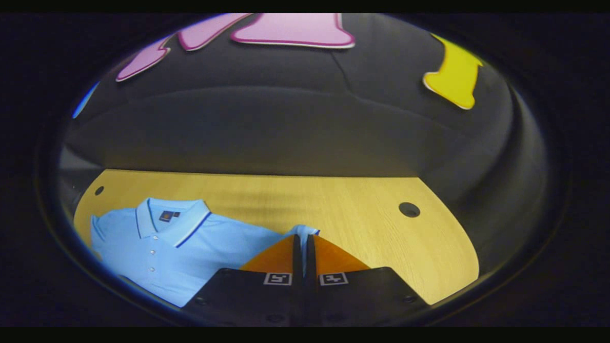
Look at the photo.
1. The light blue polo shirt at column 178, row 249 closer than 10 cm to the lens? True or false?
false
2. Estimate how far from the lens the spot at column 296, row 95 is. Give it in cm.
about 21.2 cm
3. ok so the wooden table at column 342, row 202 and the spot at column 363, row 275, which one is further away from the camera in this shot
the wooden table at column 342, row 202
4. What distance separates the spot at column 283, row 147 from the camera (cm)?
about 29.1 cm
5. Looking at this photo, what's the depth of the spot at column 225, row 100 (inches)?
about 7.9 in
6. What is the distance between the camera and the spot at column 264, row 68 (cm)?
about 17.4 cm
